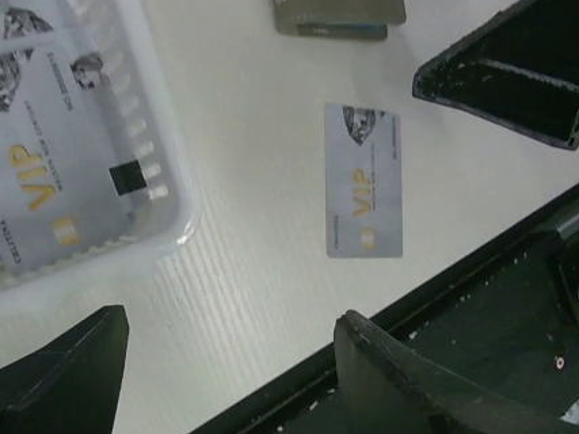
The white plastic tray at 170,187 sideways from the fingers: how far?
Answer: 2.4 cm to the left to line up with the white plastic tray at 170,187.
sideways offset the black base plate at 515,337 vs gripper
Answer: Close to 19.0 cm to the right.
